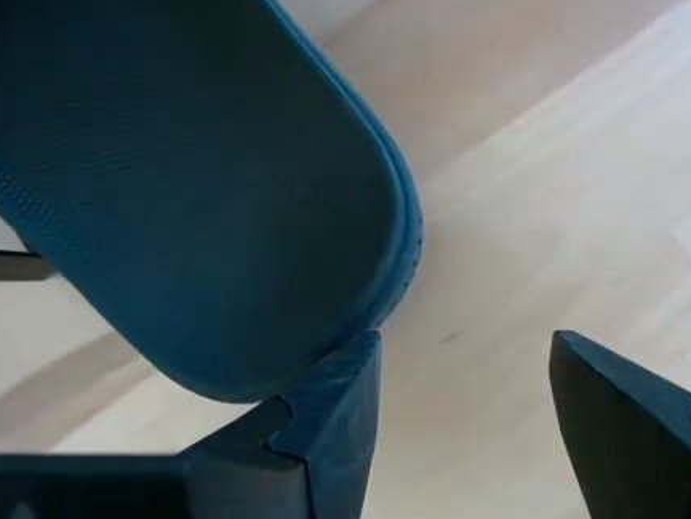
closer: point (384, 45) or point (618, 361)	point (618, 361)
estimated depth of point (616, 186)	134 mm
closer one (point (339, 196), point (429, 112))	point (339, 196)
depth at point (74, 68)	126 mm
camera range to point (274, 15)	119 mm
